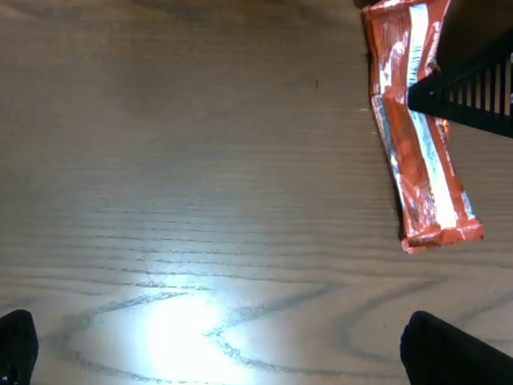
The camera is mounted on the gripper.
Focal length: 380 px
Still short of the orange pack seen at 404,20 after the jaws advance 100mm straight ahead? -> Yes
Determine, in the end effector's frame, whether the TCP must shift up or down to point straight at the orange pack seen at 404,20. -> Up
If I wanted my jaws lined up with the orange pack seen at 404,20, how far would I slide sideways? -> 12.1cm right
